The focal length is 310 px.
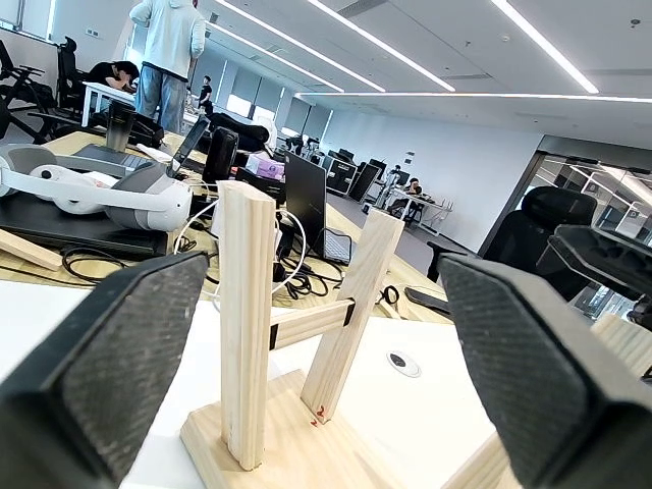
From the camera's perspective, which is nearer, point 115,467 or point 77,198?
point 115,467

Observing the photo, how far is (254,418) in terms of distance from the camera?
0.670 ft

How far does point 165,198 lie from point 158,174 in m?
0.061

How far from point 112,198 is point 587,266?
1.906ft

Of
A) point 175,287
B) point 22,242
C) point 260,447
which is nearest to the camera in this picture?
point 175,287

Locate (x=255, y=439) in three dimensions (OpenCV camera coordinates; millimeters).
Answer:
(-49, 135, 222)

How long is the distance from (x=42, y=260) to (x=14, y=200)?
17.8 cm

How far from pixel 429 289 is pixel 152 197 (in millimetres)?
794

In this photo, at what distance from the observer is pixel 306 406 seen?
0.309m

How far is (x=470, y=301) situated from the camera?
0.079 meters

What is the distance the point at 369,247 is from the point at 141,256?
42.0cm

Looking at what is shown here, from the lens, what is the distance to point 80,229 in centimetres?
48.1

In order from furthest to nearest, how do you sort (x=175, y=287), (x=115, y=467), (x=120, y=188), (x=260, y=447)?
(x=120, y=188) → (x=260, y=447) → (x=175, y=287) → (x=115, y=467)

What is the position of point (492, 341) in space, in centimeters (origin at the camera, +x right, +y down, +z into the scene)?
(3.8, 2.0, 7.0)

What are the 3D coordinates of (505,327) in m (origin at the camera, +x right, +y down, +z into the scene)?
(0.038, 0.016, 0.065)

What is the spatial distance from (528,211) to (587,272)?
4.822ft

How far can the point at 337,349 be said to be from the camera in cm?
28.9

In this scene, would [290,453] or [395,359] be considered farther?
[395,359]

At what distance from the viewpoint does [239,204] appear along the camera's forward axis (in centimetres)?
14.3

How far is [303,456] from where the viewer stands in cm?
25.9

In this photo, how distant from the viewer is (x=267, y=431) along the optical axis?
267 mm

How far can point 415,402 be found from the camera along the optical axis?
432mm

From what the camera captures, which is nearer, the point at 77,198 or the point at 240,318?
the point at 240,318
